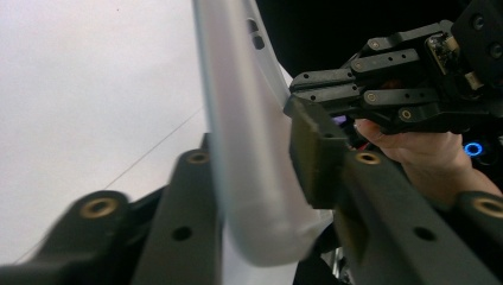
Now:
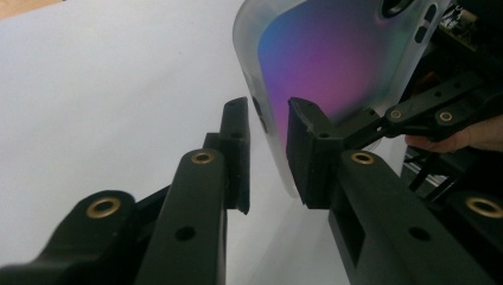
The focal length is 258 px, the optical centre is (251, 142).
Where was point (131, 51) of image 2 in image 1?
out of view
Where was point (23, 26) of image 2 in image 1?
out of view
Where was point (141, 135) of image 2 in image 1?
[46, 95]
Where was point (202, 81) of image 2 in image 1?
[140, 50]
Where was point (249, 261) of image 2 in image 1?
hidden
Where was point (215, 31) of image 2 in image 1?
[162, 0]
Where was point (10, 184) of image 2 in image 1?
out of view
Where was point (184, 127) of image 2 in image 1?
[110, 99]
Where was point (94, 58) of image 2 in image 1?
out of view
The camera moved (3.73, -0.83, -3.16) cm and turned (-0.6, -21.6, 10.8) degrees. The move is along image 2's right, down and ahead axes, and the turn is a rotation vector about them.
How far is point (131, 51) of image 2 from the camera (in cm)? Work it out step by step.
In image 1: out of view, so can't triangulate
Estimated depth ≈ 32.8 cm
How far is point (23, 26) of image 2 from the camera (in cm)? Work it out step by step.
In image 1: out of view, so can't triangulate
Estimated depth ≈ 30.0 cm
